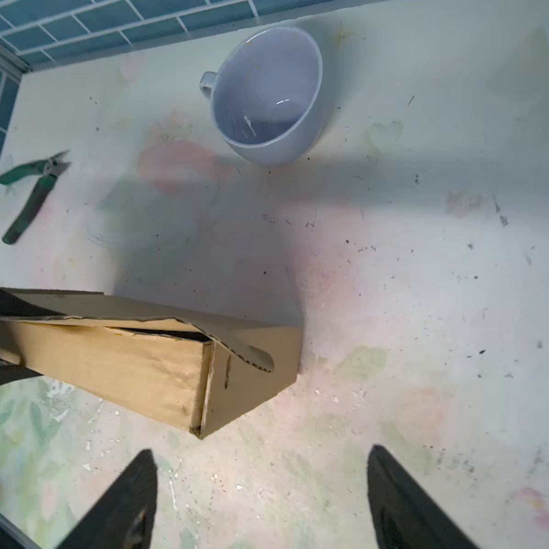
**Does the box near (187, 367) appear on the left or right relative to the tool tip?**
left

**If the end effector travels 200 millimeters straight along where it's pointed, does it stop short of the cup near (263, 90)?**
yes

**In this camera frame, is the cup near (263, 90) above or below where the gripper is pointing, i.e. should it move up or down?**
up

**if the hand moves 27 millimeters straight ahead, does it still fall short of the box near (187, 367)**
yes

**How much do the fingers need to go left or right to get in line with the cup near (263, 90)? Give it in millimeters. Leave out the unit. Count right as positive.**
8

